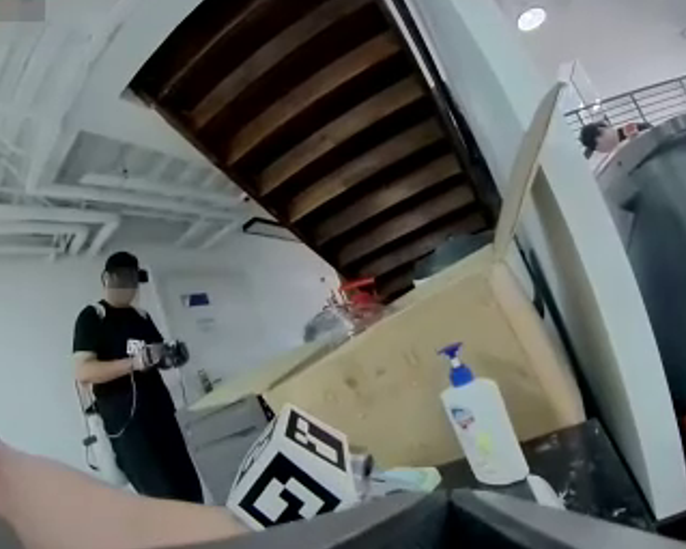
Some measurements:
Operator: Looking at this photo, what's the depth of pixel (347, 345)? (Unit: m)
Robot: Roughly 0.532 metres
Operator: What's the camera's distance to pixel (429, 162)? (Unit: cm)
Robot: Roughly 213.2 centimetres
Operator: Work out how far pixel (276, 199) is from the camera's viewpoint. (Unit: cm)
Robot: Roughly 227.8 centimetres
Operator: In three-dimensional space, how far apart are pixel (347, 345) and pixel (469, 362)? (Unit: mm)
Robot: Roughly 203 millimetres
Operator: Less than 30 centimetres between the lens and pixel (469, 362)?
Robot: No
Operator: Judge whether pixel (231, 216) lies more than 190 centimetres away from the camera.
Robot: Yes
